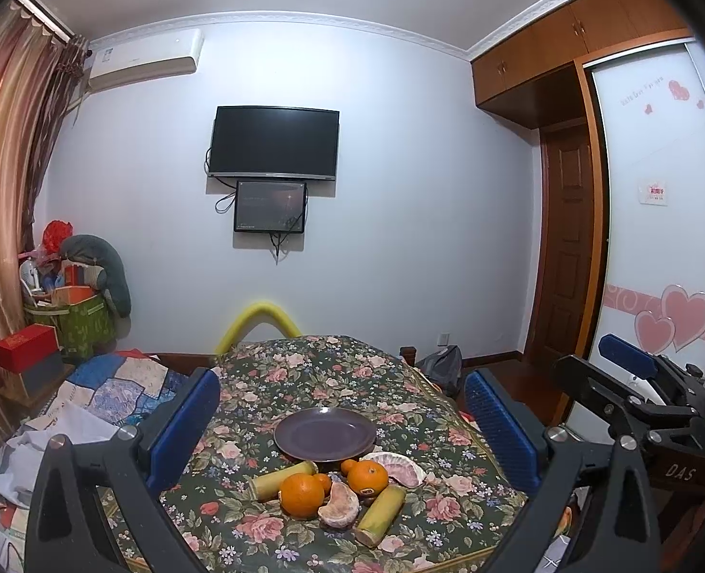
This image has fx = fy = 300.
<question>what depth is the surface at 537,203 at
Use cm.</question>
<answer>206.4 cm from the camera.</answer>
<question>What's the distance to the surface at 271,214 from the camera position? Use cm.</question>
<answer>The depth is 153.9 cm.</answer>
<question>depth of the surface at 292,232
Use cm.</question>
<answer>Roughly 159.6 cm from the viewpoint.</answer>
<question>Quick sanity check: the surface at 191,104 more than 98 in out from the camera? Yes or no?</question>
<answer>No</answer>
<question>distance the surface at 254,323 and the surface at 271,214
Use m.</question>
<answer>It's about 0.647 m.</answer>
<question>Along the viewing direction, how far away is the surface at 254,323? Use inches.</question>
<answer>The surface at 254,323 sits about 66.0 in away.</answer>
